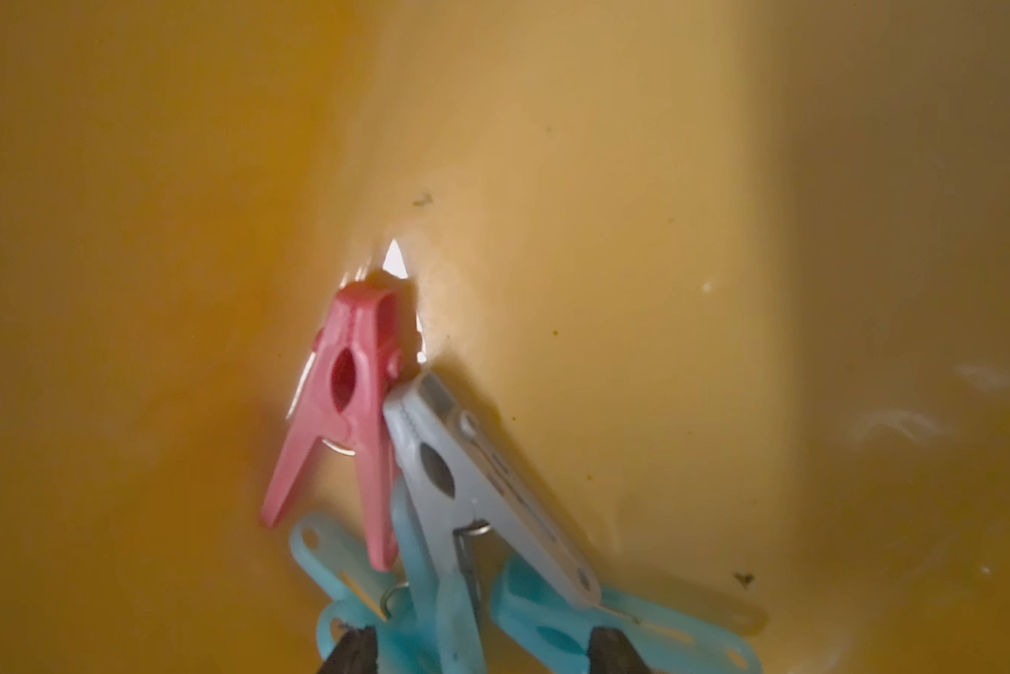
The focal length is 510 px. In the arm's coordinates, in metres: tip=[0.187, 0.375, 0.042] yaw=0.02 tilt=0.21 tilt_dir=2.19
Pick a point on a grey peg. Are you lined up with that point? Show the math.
Grey peg: at (460, 477)
Spot straight below the gripper: (490, 603)
Gap right in the picture ≈ -0.006 m
Gap up in the picture ≈ 0.027 m
Picture right, in the arm's axes = (cos(yaw), sin(yaw)) = (cos(0.02), sin(0.02)) = (1.000, 0.020)
Picture up, in the arm's axes = (-sin(yaw), cos(yaw)) = (-0.020, 1.000)
Move = gap right × picture right + gap up × picture up = -0.006 × (1.000, 0.020) + 0.027 × (-0.020, 1.000) = (-0.007, 0.027) m
New position = tip + move = (0.187, 0.375) + (-0.007, 0.027) = (0.180, 0.402) m
Distance to move = √((-0.007)² + 0.027²) = 0.028 m
Lined up (within 0.02 m)? 0.028 ≥ 0.02, so no
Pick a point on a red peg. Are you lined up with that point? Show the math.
Red peg: at (346, 391)
Spot straight below the gripper: (490, 603)
Gap right in the picture ≈ -0.030 m
Gap up in the picture ≈ 0.041 m
Picture right, in the arm's axes = (cos(yaw), sin(yaw)) = (cos(0.02), sin(0.02)) = (1.000, 0.020)
Picture up, in the arm's axes = (-sin(yaw), cos(yaw)) = (-0.020, 1.000)
Move = gap right × picture right + gap up × picture up = -0.030 × (1.000, 0.020) + 0.041 × (-0.020, 1.000) = (-0.031, 0.040) m
New position = tip + move = (0.187, 0.375) + (-0.031, 0.040) = (0.156, 0.415) m
Distance to move = √((-0.031)² + 0.040²) = 0.051 m
Lined up (within 0.02 m)? 0.051 ≥ 0.02, so no
